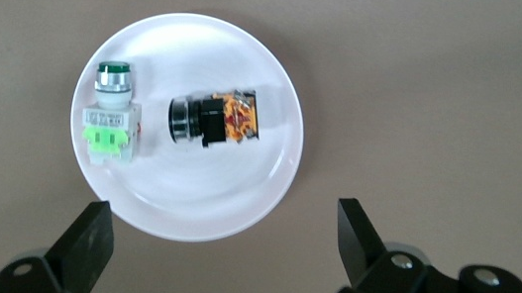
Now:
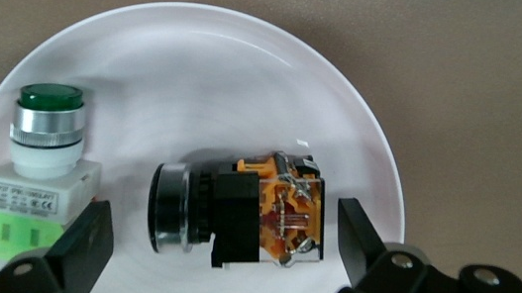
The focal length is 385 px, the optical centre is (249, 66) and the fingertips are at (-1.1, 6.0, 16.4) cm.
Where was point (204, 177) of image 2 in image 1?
[196, 103]
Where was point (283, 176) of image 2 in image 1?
[235, 98]
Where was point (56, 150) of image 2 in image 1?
[119, 94]
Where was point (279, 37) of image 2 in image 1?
[233, 29]
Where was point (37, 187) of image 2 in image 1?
[112, 112]
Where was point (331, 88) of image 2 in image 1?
[262, 53]
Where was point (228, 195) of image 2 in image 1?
[207, 111]
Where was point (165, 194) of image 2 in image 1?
[176, 113]
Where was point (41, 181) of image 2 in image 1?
[113, 109]
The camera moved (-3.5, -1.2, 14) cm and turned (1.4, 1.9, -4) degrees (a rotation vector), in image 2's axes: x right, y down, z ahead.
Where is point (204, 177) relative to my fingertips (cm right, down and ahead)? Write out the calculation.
Same point in image 1: (196, 103)
Lens distortion: small
Corrected for the turn = (196, 103) rotated by (-1.4, -1.9, 4) degrees = (180, 108)
Disparity in y = 108 - 177 = -69 px
Pixels from centre = 108 - 66 = 42 px
Depth = (focal length * move down - pixels from centre * move ahead) / disparity = (385 * (-1.2) - 42 * 14) / (-69) = (-462 - 588) / (-69) = -1050 / (-69) = 15.2 cm
Right of the camera = (x - centre x) * depth / focal length = (204 - 249) * 15.2 / 385 = -1.8 cm
Down from the camera = (y - centre y) * depth / focal length = (177 - 66) * 15.2 / 385 = 4.4 cm
Offset = (right, down, depth) - fingertips = (-1.8, 4.4, 15.2) - (-1.1, 6.0, 16.4) = (-0.7, -1.6, -1.2) cm
Would the fingertips close on that exact spot? maybe
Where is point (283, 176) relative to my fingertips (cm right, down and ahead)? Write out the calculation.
Same point in image 1: (235, 98)
Lens distortion: small
Corrected for the turn = (235, 98) rotated by (-1.4, -1.9, 4) degrees = (220, 106)
Disparity in y = 106 - 176 = -70 px
Pixels from centre = 106 - 66 = 40 px
Depth = (focal length * move down - pixels from centre * move ahead) / disparity = (385 * (-1.2) - 40 * 14) / (-70) = (-462 - 560) / (-70) = -1022 / (-70) = 14.6 cm
Right of the camera = (x - centre x) * depth / focal length = (283 - 249) * 14.6 / 385 = 1.3 cm
Down from the camera = (y - centre y) * depth / focal length = (176 - 66) * 14.6 / 385 = 4.2 cm
Offset = (right, down, depth) - fingertips = (1.3, 4.2, 14.6) - (-1.1, 6.0, 16.4) = (2.4, -1.8, -1.8) cm
Would the fingertips close on that exact spot? no
